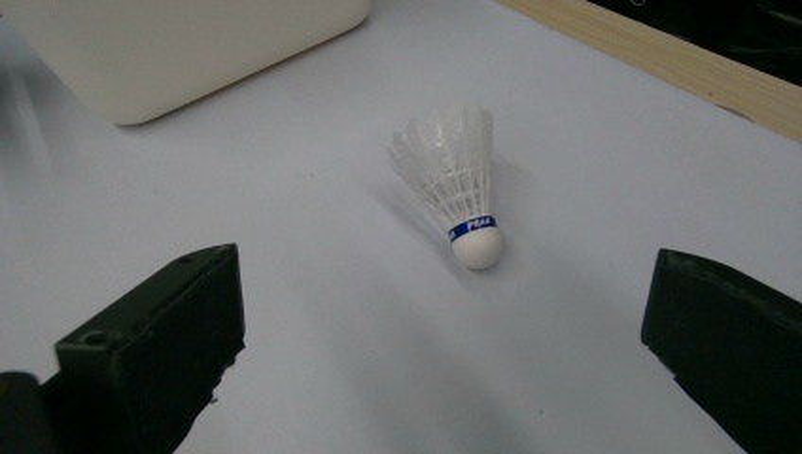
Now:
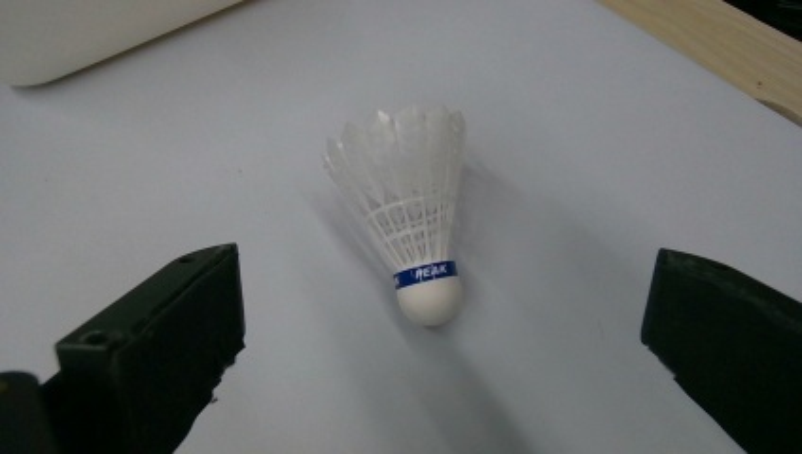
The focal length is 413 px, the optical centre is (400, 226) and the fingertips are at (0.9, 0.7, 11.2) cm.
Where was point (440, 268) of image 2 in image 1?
[485, 220]
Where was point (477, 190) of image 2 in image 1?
[504, 177]
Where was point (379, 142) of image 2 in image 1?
[435, 130]
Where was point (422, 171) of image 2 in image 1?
[467, 149]
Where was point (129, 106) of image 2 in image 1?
[215, 134]
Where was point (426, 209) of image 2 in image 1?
[472, 177]
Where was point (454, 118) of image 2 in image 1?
[486, 114]
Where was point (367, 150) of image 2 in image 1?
[427, 136]
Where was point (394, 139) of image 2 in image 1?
[446, 127]
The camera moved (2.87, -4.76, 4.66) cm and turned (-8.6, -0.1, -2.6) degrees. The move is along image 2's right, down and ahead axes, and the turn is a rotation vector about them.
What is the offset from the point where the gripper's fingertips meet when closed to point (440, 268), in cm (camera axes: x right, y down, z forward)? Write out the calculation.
Match in image 1: (485, 220)
Lens distortion: small
Without the rotation = (485, 220) rotated by (8.6, 0.1, 2.6) degrees = (488, 161)
Disparity in y = 161 - 268 = -107 px
Pixels from centre = 161 - 226 = -65 px
Depth = (focal length * move down - pixels from centre * move ahead) / disparity = (413 * (-4.76) - (-65) * 4.66) / (-107) = (-1965.88 - (-302.9)) / (-107) = -1662.98 / (-107) = 15.5 cm
Right of the camera = (x - centre x) * depth / focal length = (440 - 400) * 15.5 / 413 = 1.5 cm
Down from the camera = (y - centre y) * depth / focal length = (268 - 226) * 15.5 / 413 = 1.6 cm
From the fingertips = (right, down, depth) - fingertips = (1.5, 1.6, 15.5) - (0.9, 0.7, 11.2) = (0.6, 0.9, 4.3) cm
Between the fingers? no
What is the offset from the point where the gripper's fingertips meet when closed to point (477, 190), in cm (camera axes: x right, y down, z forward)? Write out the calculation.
Match in image 1: (504, 177)
Lens distortion: small
Without the rotation = (504, 177) rotated by (8.6, 0.1, 2.6) degrees = (511, 117)
Disparity in y = 117 - 190 = -73 px
Pixels from centre = 117 - 226 = -109 px
Depth = (focal length * move down - pixels from centre * move ahead) / disparity = (413 * (-4.76) - (-109) * 4.66) / (-73) = (-1965.88 - (-507.94)) / (-73) = -1457.94 / (-73) = 20.0 cm
Right of the camera = (x - centre x) * depth / focal length = (477 - 400) * 20.0 / 413 = 3.7 cm
Down from the camera = (y - centre y) * depth / focal length = (190 - 226) * 20.0 / 413 = -1.7 cm
From the fingertips = (right, down, depth) - fingertips = (3.7, -1.7, 20.0) - (0.9, 0.7, 11.2) = (2.8, -2.4, 8.8) cm
Between the fingers? no
